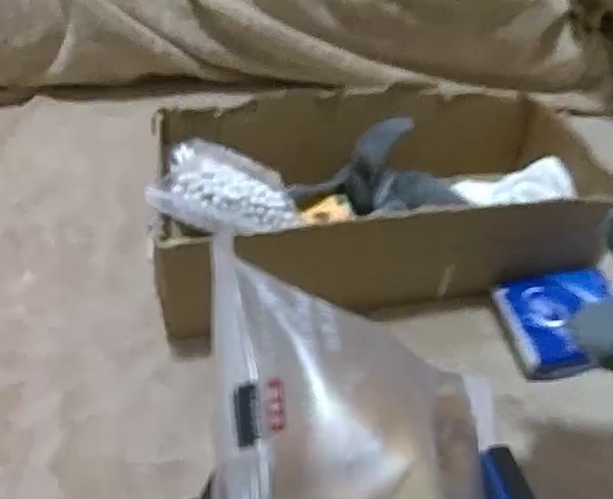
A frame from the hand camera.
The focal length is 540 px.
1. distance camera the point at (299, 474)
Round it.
About 3in.
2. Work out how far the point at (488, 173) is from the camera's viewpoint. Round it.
About 15in.
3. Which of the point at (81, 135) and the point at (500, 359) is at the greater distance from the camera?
The point at (81, 135).
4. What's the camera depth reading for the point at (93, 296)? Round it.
About 11in.
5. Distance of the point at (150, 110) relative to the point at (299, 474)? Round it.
About 17in.
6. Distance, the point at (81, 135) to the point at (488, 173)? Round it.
About 13in.
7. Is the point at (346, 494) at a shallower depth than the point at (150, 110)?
Yes.
